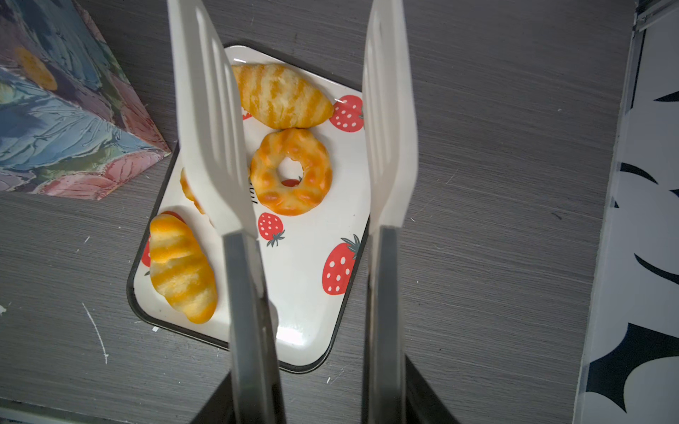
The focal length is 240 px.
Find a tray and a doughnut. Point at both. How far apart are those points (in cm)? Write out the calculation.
Tray: at (300, 248), depth ≈ 32.0 cm
Doughnut: at (293, 143), depth ≈ 30.0 cm
Gap across the image ≈ 12.6 cm
Depth gap = 32.0 - 30.0 = 2.0 cm
Distance = sqrt(gap across the image^2 + depth gap^2) = sqrt(12.6^2 + 2.0^2) = 12.8 cm
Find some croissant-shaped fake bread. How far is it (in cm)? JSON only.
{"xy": [281, 99], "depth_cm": 28.2}
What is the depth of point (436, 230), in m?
0.335
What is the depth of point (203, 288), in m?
0.284
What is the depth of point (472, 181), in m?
0.341
